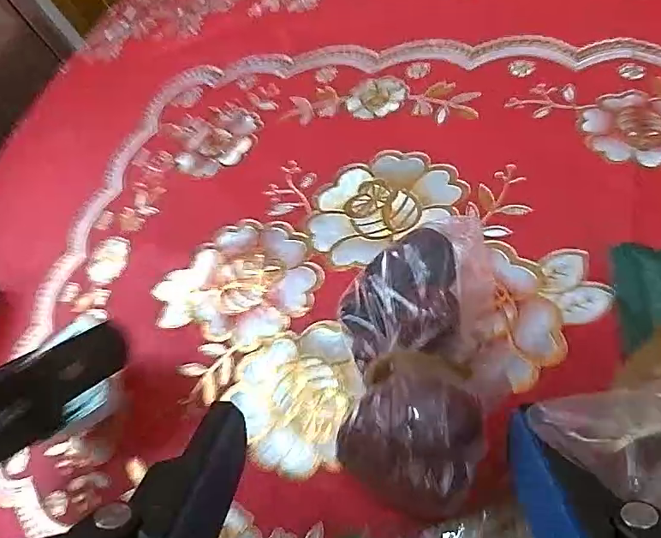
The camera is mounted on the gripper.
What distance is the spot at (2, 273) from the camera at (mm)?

Roughly 305mm

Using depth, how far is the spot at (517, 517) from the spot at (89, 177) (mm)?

Roughly 305mm

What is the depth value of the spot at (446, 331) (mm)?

Roughly 126mm

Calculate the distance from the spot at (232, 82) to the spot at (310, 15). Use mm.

Roughly 65mm

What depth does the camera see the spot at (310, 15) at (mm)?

Roughly 300mm

